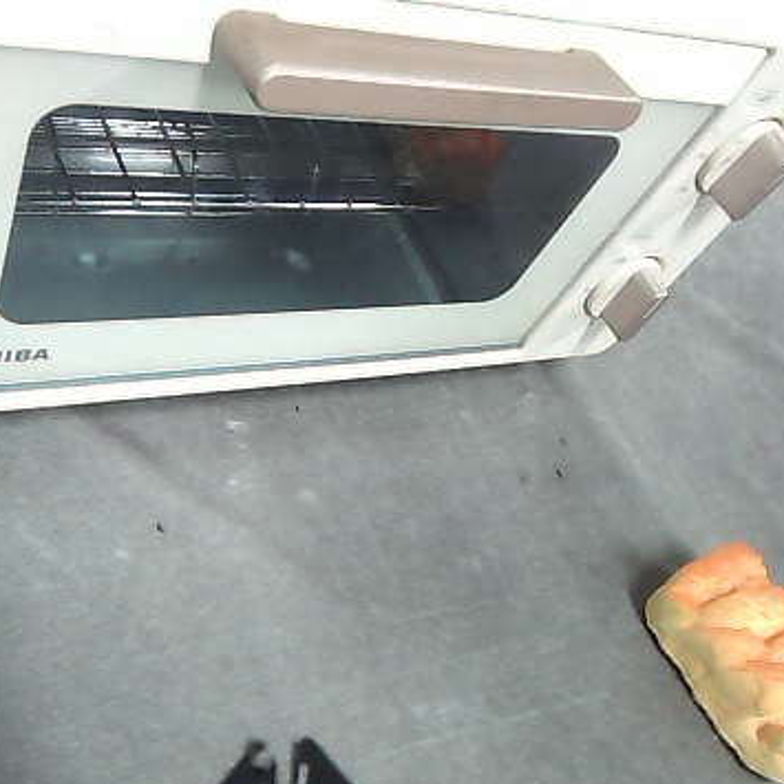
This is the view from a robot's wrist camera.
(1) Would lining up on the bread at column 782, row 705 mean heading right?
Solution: yes
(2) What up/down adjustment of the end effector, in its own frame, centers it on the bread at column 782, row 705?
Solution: The up/down offset of the bread at column 782, row 705 from the tool axis, in gripper coordinates, is 14.0cm down.
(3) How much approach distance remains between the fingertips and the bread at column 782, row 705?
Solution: The approach-axis offset between the TCP and the bread at column 782, row 705 is 24.7cm.
